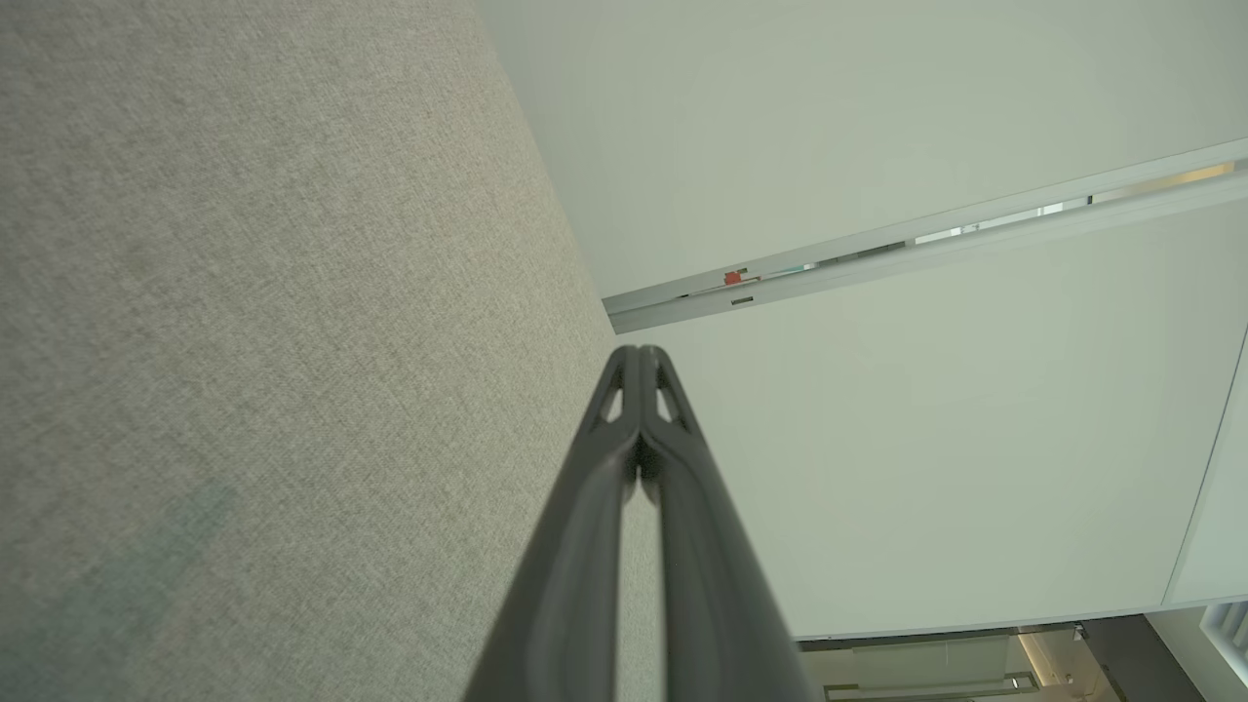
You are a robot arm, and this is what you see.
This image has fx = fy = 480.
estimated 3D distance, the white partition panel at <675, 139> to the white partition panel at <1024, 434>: 78.1 centimetres
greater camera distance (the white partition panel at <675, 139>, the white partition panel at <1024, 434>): the white partition panel at <1024, 434>
